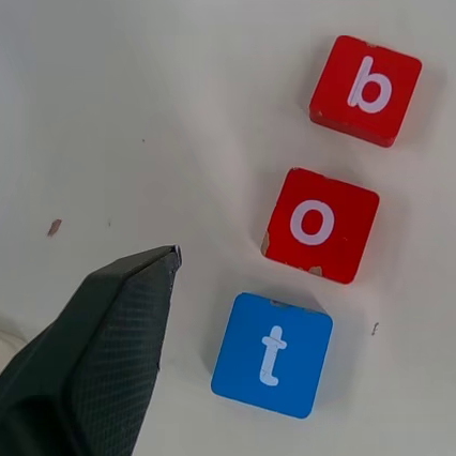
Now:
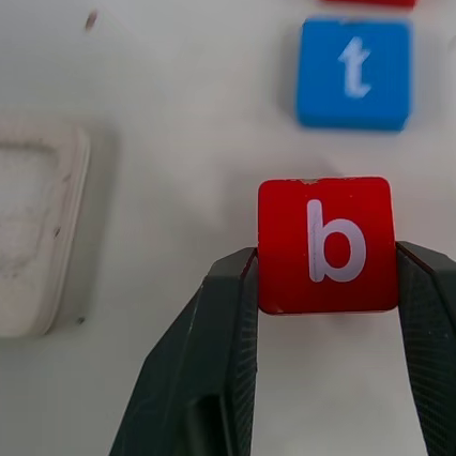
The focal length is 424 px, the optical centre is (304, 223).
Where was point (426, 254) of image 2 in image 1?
on the gripper
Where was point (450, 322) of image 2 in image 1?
on the gripper
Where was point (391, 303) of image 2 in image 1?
on the gripper
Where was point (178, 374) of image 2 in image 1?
on the gripper
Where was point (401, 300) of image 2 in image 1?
on the gripper
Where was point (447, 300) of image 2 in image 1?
on the gripper
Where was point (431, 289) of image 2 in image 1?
on the gripper
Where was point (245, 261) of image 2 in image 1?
on the gripper
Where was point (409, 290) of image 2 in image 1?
on the gripper
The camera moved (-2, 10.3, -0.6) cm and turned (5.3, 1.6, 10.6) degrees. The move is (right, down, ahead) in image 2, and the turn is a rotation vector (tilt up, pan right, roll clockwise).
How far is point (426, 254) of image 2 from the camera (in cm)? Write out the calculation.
In image 1: it moves with the camera, so can't triangulate
Depth: about 8.9 cm
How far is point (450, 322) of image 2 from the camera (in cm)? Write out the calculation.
In image 1: it moves with the camera, so can't triangulate
Depth: about 6.7 cm
